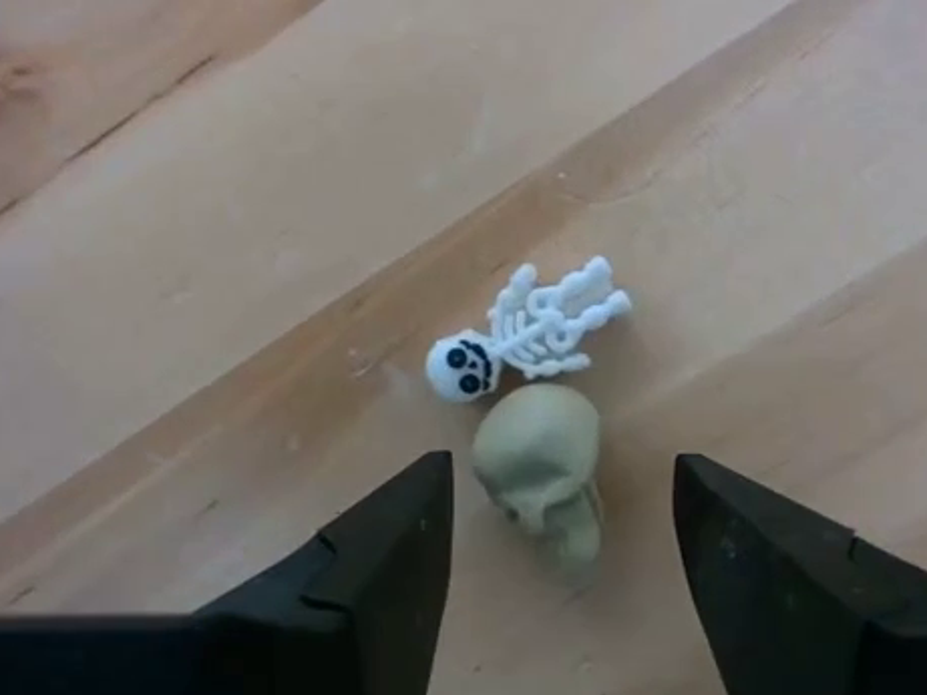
You point straight at the white skeleton at (537, 328) after moving 0.2 in left and 1.0 in up.
The displacement from the fingertips to the grey-tan skull at (541, 467) in the end-effector frame is 0.2 in left, 0.3 in up and 0.3 in back.
Moving straight along its axis, the tool tip reaches the level of the white skeleton at (537, 328) after 0.2 in.
